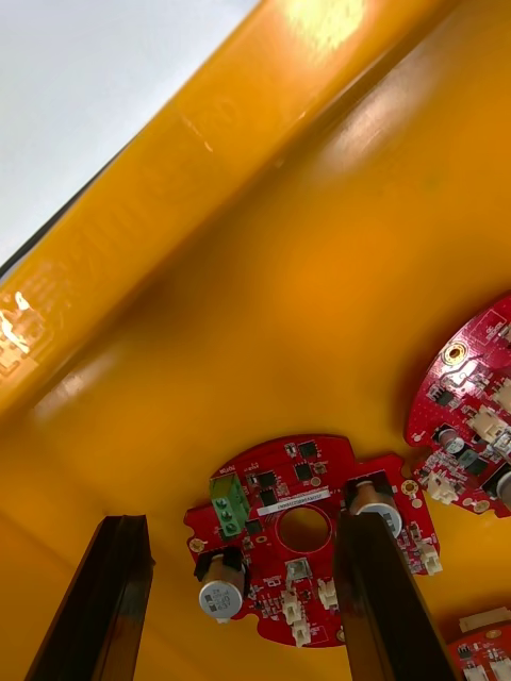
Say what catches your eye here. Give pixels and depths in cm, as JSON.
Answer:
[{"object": "round red circuit board", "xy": [308, 478], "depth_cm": 15.4}]

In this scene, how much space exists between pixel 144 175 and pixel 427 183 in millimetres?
92

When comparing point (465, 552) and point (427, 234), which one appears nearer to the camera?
point (427, 234)

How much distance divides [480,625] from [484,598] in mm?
11

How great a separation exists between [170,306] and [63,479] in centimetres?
8.6

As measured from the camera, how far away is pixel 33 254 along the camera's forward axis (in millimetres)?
69

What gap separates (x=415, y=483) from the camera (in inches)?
5.89

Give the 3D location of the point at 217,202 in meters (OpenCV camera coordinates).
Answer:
(-0.004, -0.020, 0.067)

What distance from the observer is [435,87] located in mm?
114

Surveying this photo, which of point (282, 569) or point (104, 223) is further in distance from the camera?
point (282, 569)

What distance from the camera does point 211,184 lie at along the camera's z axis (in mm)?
65

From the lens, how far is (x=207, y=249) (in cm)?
13.2

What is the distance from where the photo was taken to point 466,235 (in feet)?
0.416

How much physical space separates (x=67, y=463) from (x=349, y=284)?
126 millimetres

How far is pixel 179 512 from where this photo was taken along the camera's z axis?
16.7 centimetres

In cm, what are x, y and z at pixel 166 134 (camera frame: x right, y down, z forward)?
(-1.2, -2.9, 6.3)

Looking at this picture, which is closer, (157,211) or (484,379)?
(157,211)

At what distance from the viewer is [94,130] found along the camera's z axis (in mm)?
121
